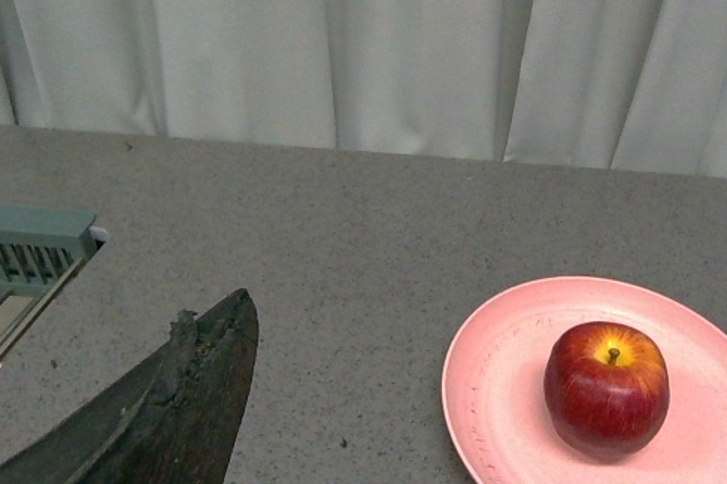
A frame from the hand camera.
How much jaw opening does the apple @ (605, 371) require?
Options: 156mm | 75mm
75mm
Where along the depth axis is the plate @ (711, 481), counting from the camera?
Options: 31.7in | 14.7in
14.7in
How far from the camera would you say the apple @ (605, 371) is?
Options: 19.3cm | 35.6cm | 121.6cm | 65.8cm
35.6cm
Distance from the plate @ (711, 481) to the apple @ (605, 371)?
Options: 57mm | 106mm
106mm
